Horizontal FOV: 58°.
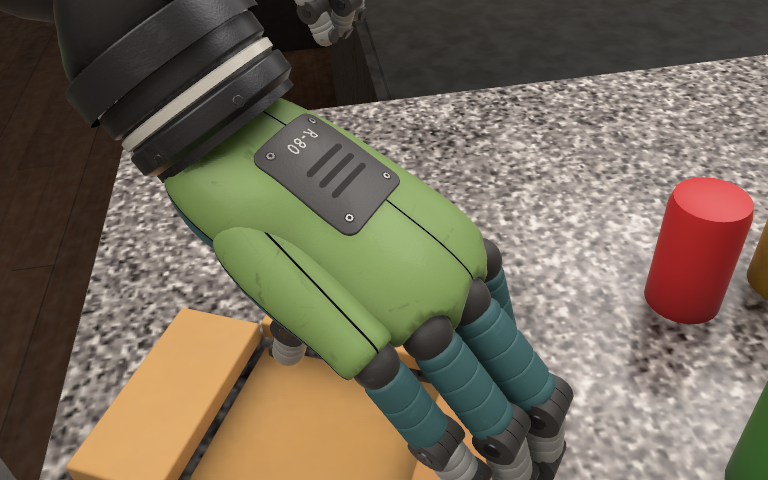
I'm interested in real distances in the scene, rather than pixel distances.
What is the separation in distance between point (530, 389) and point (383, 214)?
7.7cm

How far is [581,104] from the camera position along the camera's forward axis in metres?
0.722

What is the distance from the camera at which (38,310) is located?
2.022 metres

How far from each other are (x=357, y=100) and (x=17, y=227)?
1369mm

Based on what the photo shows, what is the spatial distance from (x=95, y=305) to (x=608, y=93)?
54.2 centimetres

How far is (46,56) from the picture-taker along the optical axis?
11.028 ft

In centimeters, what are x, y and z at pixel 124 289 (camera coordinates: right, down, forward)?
(-20.3, 3.9, 54.3)

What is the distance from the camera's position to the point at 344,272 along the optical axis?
0.209 meters

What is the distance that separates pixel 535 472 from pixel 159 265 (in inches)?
15.66

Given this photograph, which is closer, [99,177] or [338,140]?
[338,140]

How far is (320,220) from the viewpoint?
0.211 meters

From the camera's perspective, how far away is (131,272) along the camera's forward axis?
1.829 feet

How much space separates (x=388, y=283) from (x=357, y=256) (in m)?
0.012

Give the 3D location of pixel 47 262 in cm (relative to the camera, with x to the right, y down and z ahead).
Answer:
(-105.7, 7.1, 218.5)

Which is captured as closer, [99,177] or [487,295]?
[487,295]

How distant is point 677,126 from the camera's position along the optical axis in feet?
2.231

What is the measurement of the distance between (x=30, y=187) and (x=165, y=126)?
261.0 cm

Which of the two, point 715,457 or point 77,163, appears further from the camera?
point 77,163

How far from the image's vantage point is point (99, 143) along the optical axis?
2.718 metres

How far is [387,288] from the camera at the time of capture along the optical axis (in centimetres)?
21.0

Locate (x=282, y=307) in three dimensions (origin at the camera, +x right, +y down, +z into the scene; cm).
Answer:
(-3.0, 2.0, 20.7)

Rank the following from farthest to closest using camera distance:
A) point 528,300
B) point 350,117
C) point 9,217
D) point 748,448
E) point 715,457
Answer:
point 9,217, point 350,117, point 528,300, point 715,457, point 748,448

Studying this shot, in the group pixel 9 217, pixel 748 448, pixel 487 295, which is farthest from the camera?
pixel 9 217
